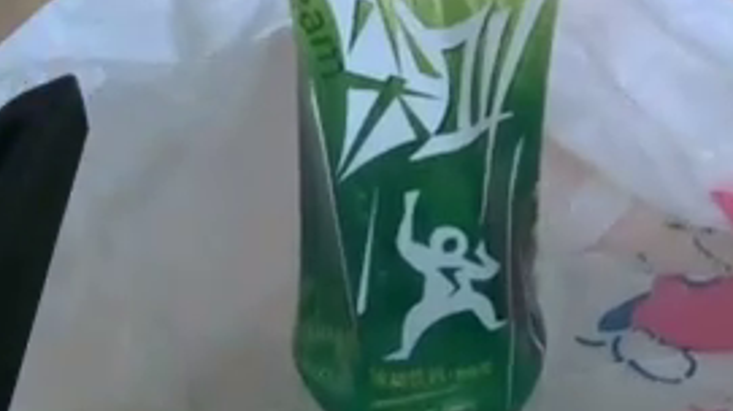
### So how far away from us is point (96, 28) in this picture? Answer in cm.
21 cm.

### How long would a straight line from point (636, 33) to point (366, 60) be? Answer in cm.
16 cm.

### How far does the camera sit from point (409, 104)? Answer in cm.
19 cm.

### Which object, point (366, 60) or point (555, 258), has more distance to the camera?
Point (555, 258).

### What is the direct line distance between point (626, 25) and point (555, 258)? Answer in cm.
9 cm.

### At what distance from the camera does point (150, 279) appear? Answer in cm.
25 cm.

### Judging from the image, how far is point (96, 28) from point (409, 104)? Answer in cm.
8 cm.

